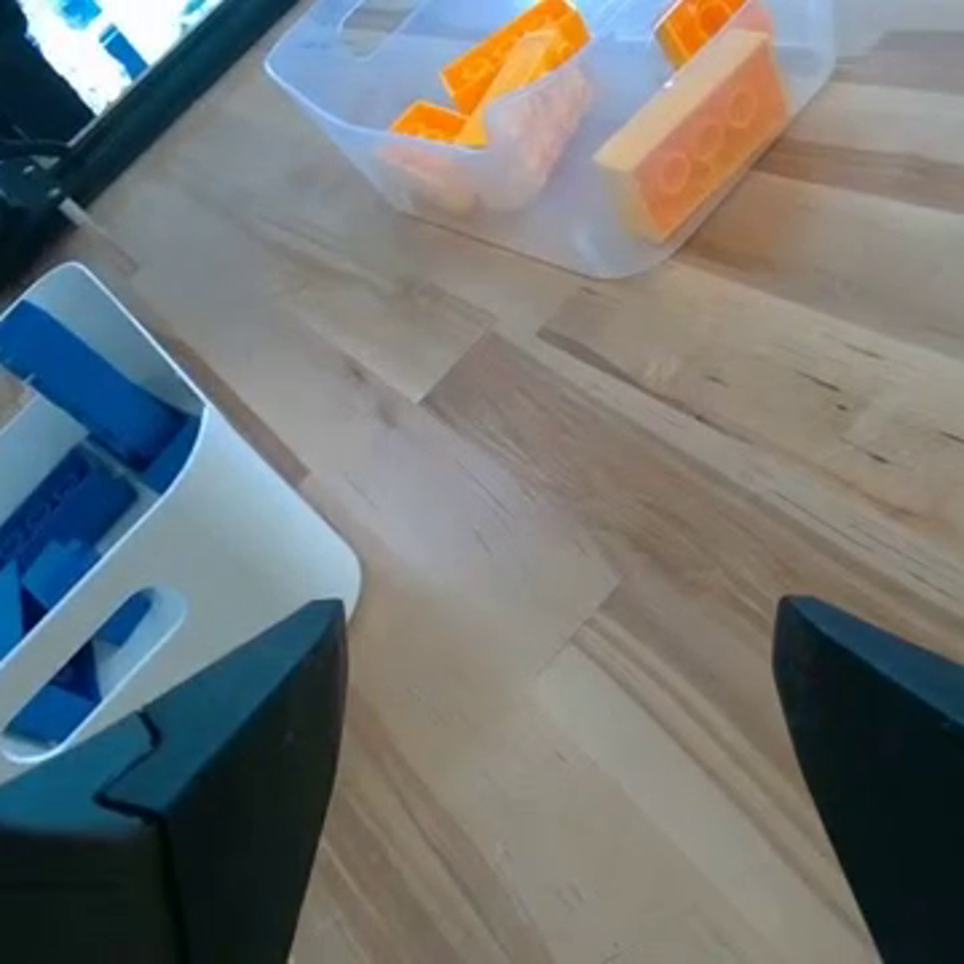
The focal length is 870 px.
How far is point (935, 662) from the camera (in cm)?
8.5
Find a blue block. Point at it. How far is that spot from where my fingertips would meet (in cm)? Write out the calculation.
Where the fingertips would meet: pixel (566, 632), depth ≈ 10.9 cm
Blue block: pixel (129, 419), depth ≈ 33.6 cm
Forward = object depth − fingertip depth = 33.6 − 10.9 = 22.7 cm
Right of the fingertips ≈ -14.8 cm
Down from the fingertips ≈ -4.4 cm
Distance = √(forward² + right² + down²) = √(22.7² + (-14.8)² + (-4.4)²) = 27.5 cm
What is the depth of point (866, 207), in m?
0.26
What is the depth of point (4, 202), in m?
0.64
